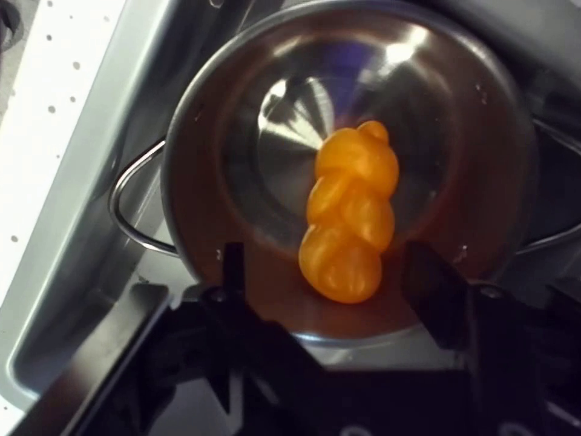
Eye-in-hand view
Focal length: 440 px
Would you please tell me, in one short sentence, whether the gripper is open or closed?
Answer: The gripper is open.
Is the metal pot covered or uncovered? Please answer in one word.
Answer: Uncovered
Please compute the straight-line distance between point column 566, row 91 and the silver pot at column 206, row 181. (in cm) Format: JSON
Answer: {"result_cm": 11.6}
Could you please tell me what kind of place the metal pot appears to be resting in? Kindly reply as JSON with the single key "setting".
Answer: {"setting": "metal sink"}
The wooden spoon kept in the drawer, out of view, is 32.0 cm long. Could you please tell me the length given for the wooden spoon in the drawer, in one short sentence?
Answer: The wooden spoon is 32.0 cm long.
